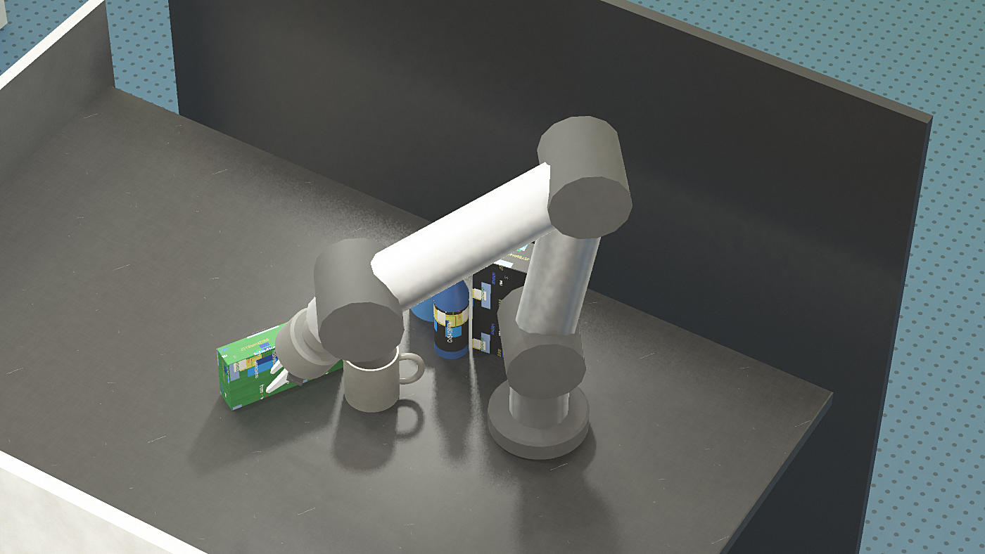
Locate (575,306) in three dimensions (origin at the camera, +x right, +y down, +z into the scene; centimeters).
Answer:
(11.2, 3.9, 351.0)

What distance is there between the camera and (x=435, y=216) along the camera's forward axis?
431.3cm

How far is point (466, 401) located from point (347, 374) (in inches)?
7.04

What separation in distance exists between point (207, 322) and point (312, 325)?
0.49 metres

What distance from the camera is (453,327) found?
12.341 feet

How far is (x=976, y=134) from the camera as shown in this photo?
532.7 cm

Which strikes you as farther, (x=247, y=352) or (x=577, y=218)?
(x=247, y=352)

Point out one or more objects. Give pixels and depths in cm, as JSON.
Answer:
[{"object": "mug", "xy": [378, 381], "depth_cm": 368.7}]

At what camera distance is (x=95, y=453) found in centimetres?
366.6

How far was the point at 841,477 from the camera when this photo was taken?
4169mm

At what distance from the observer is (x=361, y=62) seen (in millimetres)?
4177

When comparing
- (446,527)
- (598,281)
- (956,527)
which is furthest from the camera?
(956,527)

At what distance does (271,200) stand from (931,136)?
5.847 feet

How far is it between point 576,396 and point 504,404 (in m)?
0.10

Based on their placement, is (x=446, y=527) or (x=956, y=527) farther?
(x=956, y=527)

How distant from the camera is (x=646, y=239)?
160.30 inches

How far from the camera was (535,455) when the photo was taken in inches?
143.95

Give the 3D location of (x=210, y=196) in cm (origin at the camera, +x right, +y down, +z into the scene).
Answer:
(-43.8, -12.5, 405.4)
